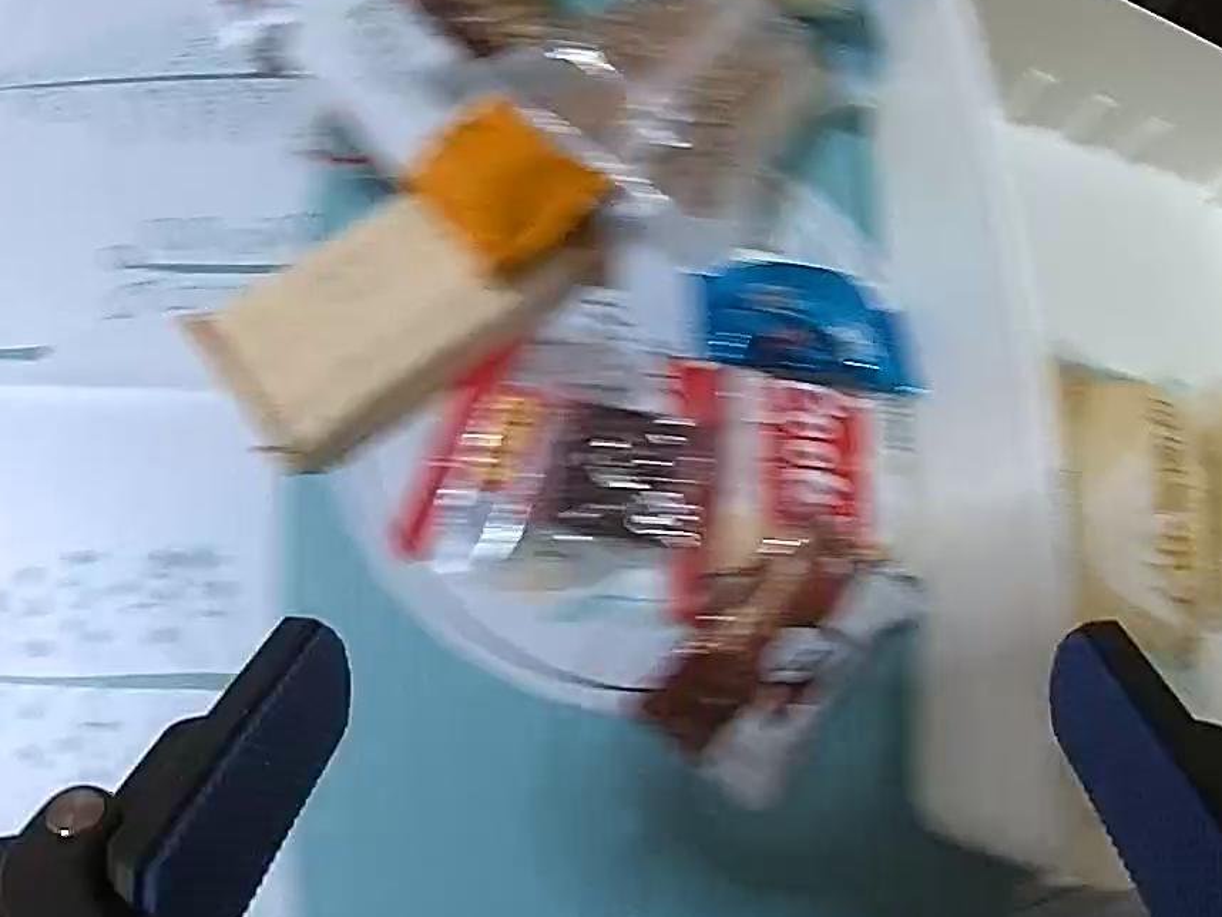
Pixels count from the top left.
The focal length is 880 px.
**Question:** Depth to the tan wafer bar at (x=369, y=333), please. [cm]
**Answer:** 25 cm

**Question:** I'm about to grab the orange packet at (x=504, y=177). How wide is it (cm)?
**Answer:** 5 cm

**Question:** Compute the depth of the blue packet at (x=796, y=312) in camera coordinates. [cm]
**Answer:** 28 cm

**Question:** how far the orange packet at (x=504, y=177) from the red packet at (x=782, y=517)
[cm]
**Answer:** 13 cm

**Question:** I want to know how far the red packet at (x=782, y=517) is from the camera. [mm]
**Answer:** 265 mm

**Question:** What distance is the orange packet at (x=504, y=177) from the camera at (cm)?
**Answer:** 25 cm

